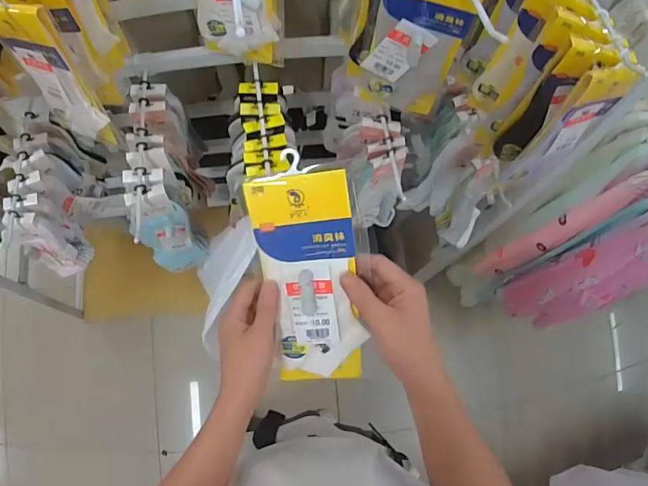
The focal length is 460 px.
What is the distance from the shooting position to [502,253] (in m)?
1.015

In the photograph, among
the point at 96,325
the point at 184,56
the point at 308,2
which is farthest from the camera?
the point at 96,325

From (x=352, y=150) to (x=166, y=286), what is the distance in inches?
40.04

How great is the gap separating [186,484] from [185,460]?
0.027 meters

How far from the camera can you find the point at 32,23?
29.8cm

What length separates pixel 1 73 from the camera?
0.466 meters

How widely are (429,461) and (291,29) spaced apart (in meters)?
0.636

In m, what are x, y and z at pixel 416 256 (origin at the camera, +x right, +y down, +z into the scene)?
(0.381, 0.055, 1.847)

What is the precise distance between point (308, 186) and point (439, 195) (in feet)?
1.513

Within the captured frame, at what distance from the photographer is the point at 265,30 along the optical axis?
0.491m

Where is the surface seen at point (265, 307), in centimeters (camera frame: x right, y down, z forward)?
(-5.6, 6.3, 43.9)

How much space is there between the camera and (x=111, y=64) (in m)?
0.499

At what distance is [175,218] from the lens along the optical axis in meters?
0.634

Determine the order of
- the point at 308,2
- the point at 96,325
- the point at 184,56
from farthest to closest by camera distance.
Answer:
the point at 96,325
the point at 308,2
the point at 184,56

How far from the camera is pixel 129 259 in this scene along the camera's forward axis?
58.49 inches

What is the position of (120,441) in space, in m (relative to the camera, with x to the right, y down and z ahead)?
(-0.698, 0.731, 1.416)

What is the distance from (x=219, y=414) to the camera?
41.7 centimetres

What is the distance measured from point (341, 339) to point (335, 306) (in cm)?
4.4

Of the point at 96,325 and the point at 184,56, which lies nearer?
the point at 184,56

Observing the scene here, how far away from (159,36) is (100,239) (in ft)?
3.103

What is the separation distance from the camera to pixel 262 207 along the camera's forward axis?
15.79 inches
